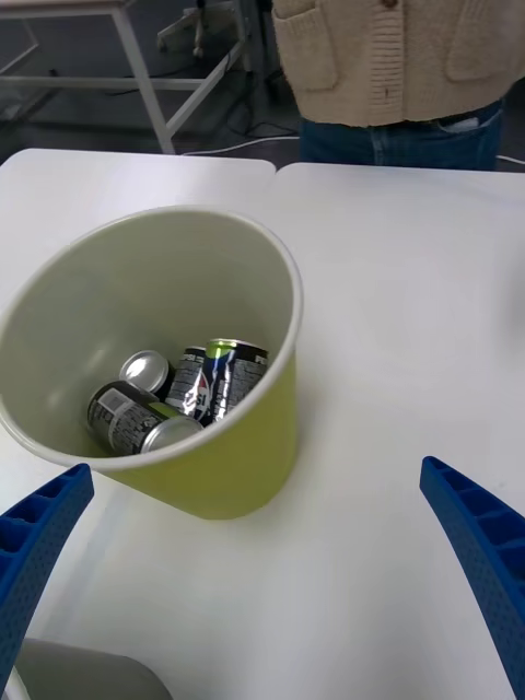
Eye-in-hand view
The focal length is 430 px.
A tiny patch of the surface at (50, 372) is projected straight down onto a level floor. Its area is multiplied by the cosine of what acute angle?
approx. 84 deg
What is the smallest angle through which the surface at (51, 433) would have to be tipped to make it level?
approx. 84 deg
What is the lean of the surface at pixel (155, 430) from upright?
approx. 68 deg
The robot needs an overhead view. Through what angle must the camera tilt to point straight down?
approx. 47 deg
